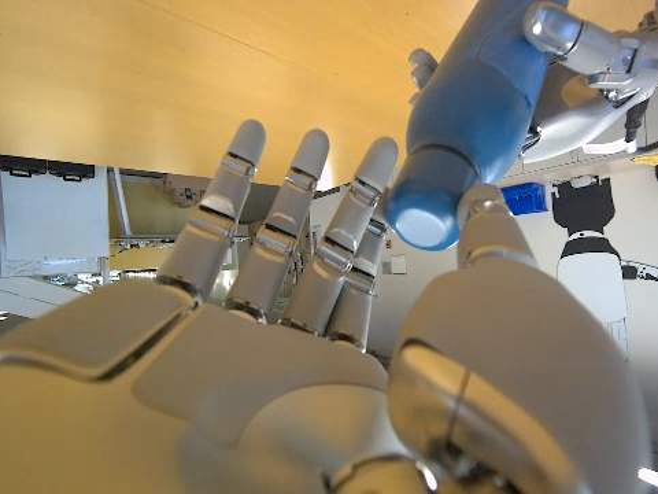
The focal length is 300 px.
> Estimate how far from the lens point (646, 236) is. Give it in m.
Its depth is about 2.608 m.
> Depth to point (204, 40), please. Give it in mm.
It's about 563 mm away.
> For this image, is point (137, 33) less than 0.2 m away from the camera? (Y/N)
N.
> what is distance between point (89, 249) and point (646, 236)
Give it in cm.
My estimate is 673.0 cm.
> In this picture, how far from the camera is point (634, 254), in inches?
The depth is 106.1 in.
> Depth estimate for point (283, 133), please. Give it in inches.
Point (283, 133) sits about 39.2 in away.
